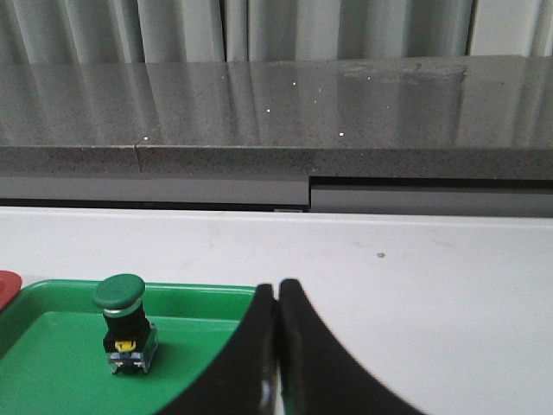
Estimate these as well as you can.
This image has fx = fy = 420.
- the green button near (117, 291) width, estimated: 3.6 cm
